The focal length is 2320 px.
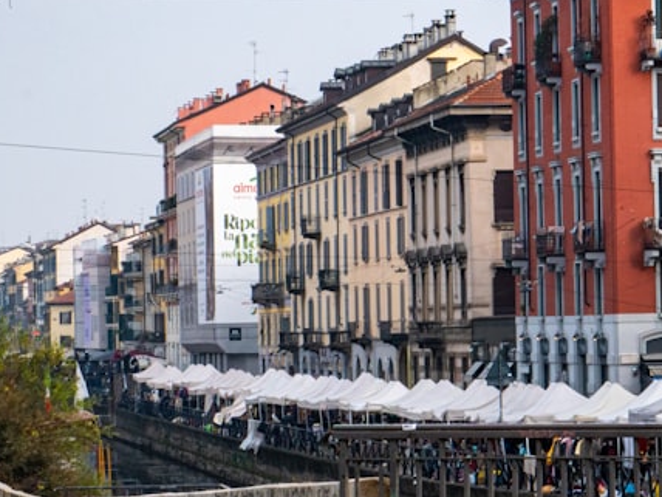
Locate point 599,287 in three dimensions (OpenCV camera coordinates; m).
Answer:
(9.16, 1.32, 78.91)

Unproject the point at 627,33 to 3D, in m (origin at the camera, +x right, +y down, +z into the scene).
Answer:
(9.91, -7.20, 77.47)

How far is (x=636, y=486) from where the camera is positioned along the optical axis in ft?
39.8

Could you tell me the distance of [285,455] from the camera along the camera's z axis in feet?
247

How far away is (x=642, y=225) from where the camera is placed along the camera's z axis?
253ft

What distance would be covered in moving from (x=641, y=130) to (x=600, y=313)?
6.37 metres

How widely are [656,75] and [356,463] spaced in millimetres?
66260

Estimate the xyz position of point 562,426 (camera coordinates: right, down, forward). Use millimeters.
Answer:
(1207, 928, 12062)

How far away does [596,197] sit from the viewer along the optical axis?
79.0 meters

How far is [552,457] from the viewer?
40.2ft

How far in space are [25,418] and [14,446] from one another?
736 millimetres

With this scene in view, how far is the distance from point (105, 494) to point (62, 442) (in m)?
2.73

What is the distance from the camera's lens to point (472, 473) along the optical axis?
12541mm

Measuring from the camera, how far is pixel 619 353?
3024 inches

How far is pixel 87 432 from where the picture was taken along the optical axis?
58.5 m

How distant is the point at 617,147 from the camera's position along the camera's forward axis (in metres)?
77.1

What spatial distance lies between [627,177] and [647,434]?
216 feet
